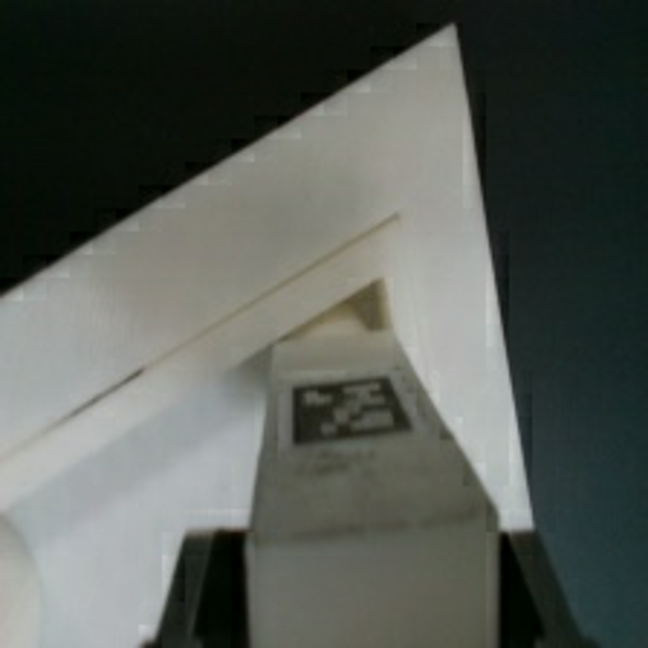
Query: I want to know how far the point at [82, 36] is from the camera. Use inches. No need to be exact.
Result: around 5 in
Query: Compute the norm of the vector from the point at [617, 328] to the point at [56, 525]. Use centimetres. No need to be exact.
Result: around 18 cm
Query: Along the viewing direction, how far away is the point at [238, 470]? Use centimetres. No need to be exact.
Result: around 15 cm
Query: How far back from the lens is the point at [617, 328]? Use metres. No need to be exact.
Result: around 0.15 m
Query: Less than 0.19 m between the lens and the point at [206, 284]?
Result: yes
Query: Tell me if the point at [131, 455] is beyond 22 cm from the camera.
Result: no
